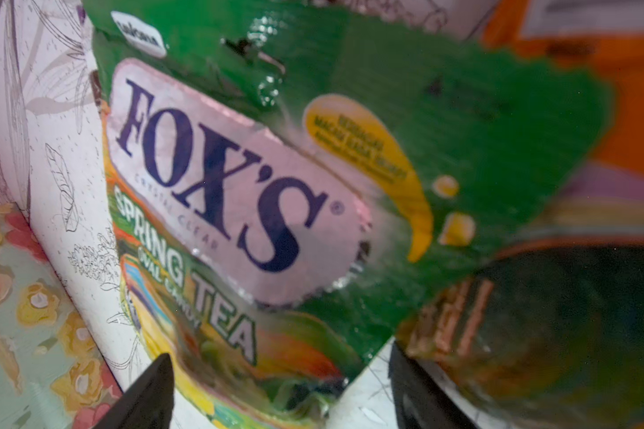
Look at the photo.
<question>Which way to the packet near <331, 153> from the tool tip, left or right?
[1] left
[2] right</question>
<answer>2</answer>
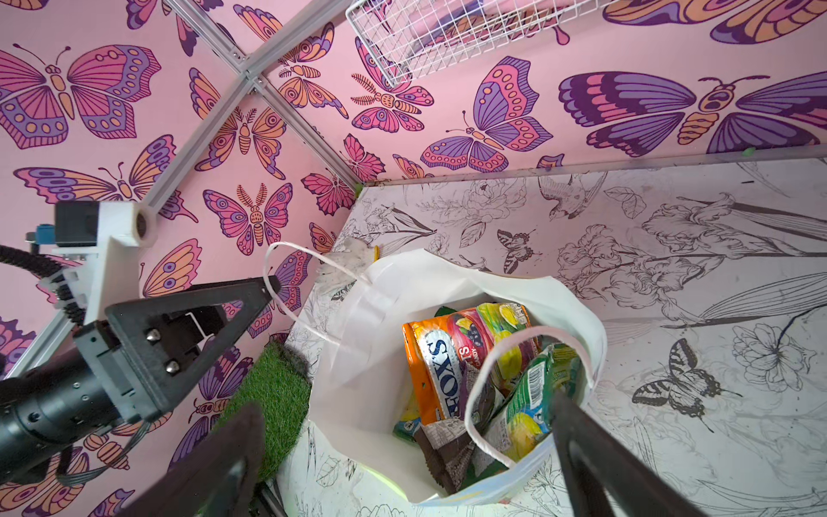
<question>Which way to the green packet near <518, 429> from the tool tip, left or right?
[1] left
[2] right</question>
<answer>2</answer>
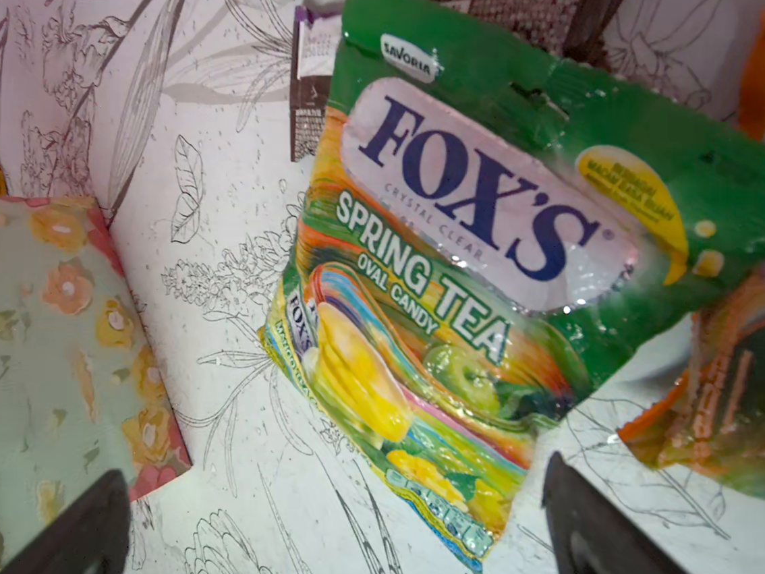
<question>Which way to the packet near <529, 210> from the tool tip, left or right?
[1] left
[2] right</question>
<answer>2</answer>
